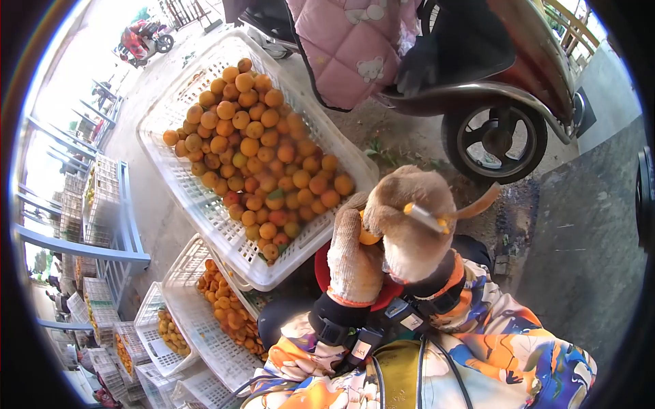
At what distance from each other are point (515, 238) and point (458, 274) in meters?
0.860

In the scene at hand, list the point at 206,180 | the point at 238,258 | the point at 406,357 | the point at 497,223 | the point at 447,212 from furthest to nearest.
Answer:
the point at 497,223 > the point at 206,180 > the point at 238,258 > the point at 406,357 > the point at 447,212

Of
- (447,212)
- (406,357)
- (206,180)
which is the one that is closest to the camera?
(447,212)

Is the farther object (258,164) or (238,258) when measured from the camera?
(258,164)

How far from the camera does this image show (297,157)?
1.866 feet

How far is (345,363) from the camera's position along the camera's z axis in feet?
0.860

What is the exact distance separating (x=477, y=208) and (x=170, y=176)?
103.7cm

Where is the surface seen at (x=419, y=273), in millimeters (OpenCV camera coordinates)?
(76, 64, 168)

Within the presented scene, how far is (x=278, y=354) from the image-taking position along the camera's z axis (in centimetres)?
25.0

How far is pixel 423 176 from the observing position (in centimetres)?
14.6

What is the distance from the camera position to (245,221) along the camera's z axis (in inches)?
21.12

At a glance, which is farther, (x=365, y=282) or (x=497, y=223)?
(x=497, y=223)

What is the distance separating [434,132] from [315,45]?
2.260ft

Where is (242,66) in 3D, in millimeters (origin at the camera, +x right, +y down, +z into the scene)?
(-240, -352, 423)

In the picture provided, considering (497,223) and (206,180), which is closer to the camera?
(206,180)

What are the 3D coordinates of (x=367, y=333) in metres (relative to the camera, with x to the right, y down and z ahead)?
(0.043, 0.170, 0.227)

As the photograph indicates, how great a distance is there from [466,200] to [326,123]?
2.210 feet

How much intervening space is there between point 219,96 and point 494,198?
110.1 cm

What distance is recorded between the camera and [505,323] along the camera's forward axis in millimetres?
166

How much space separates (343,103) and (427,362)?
58.7cm

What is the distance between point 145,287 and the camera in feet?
3.187

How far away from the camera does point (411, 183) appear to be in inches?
5.75

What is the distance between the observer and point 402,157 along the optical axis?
83.6cm
